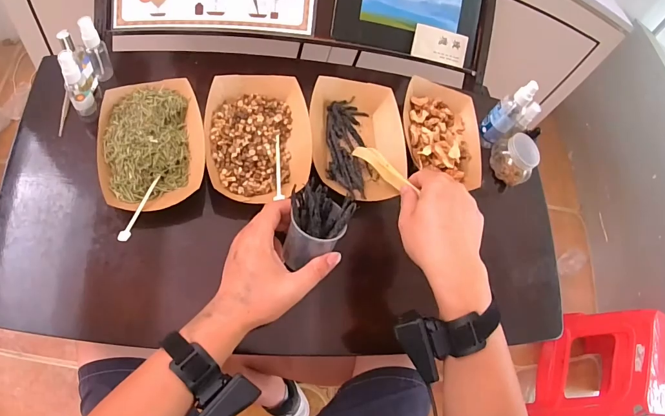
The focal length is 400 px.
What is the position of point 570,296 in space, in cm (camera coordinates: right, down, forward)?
(86.3, 28.1, 119.7)

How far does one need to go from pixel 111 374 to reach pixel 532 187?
0.668m

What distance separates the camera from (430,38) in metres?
0.581

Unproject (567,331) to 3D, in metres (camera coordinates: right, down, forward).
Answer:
(0.686, 0.317, 0.935)

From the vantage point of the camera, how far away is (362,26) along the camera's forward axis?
0.560 m

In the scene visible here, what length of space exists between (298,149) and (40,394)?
35.57 inches

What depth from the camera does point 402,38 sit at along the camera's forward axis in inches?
22.79

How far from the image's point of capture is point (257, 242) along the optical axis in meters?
0.359

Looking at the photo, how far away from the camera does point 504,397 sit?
30.7cm

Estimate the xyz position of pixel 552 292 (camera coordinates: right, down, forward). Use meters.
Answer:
(0.337, 0.114, 0.517)

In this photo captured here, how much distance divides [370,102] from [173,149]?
268 mm

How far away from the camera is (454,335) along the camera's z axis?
1.077 feet

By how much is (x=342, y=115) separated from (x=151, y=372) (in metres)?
0.381

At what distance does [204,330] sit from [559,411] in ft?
3.329

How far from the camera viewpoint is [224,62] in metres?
1.237

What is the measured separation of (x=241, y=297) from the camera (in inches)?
13.81

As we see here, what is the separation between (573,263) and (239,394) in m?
1.289

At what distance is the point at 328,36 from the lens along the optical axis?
0.563 m
